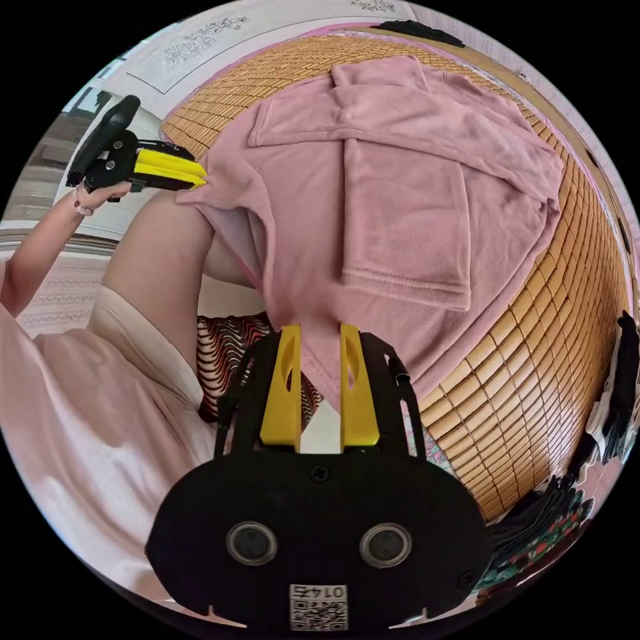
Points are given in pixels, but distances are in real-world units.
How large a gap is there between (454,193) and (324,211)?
11.7 centimetres

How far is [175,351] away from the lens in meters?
0.193

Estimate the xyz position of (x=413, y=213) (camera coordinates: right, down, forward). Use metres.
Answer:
(0.075, -0.093, 0.125)

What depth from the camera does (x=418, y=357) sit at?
0.487 ft

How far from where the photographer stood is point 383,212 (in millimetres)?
133

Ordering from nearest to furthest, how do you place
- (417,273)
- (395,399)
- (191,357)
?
(395,399) → (417,273) → (191,357)

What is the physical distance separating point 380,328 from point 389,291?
32mm

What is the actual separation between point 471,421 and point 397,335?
139 mm

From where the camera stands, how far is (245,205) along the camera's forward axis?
15.2 cm

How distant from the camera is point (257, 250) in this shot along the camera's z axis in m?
0.167

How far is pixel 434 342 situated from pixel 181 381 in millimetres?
298

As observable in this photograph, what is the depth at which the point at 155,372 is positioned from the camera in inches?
6.78

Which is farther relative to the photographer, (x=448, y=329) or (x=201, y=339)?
(x=201, y=339)

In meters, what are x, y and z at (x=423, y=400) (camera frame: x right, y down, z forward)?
(0.102, 0.073, 0.163)

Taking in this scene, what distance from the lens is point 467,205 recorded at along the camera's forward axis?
0.108 m

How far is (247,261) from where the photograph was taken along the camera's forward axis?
0.564 ft

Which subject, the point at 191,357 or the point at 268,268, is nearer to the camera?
the point at 268,268

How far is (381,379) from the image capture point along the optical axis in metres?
0.080

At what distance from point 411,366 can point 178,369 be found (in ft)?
0.890

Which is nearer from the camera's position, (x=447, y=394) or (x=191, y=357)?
(x=447, y=394)

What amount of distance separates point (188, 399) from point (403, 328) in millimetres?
284

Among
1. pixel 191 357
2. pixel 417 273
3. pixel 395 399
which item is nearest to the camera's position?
pixel 395 399

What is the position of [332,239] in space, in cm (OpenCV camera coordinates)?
(0.9, -7.5, 14.8)
